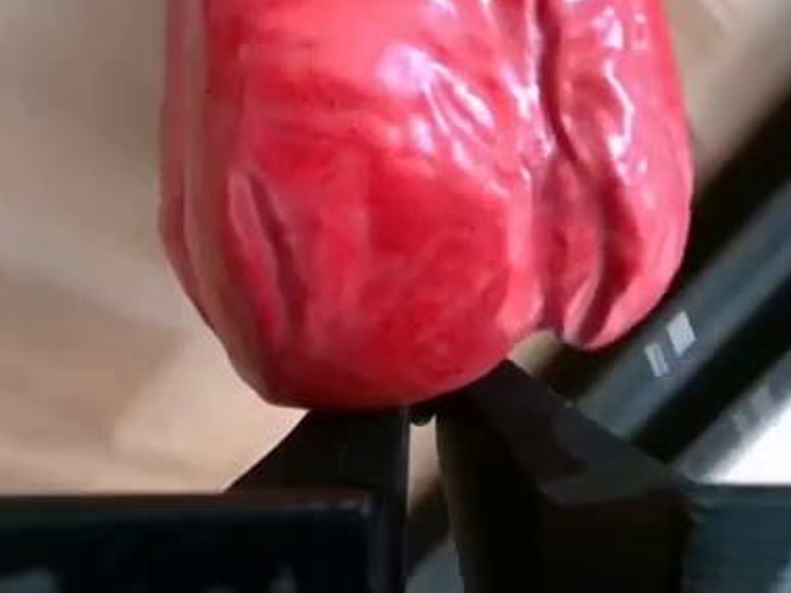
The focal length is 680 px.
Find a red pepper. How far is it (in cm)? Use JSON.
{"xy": [427, 140], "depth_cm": 7.2}
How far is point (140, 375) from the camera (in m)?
0.142
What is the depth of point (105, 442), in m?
0.148
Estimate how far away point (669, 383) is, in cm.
17.9
